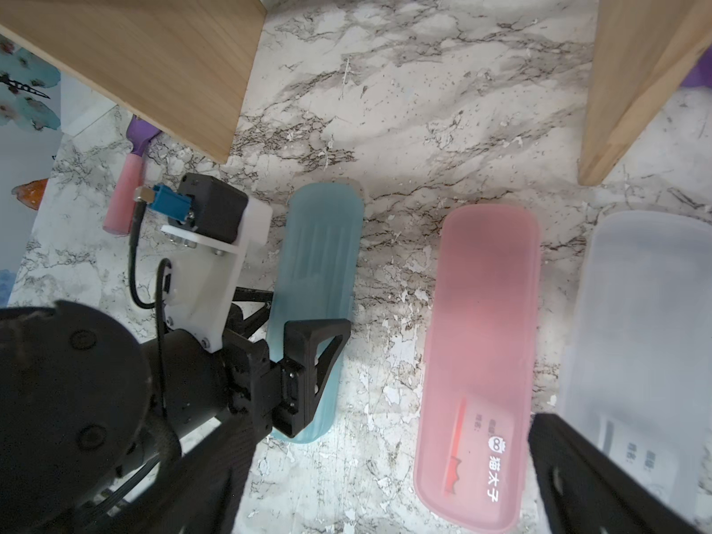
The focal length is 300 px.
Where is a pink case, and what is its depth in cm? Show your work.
Position in the image: (480, 341)
Endpoints: (425, 362), (532, 372)
Size in pixels = √((532 − 425)² + (372 − 362)²) = 107 px
Physical size ≈ 7.5 cm
Distance = focal length × physical size / size in pixels = 300 × 7.5 / 107 = 21.0 cm
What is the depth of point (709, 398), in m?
0.19
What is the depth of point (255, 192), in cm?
34.2
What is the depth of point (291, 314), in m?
0.27
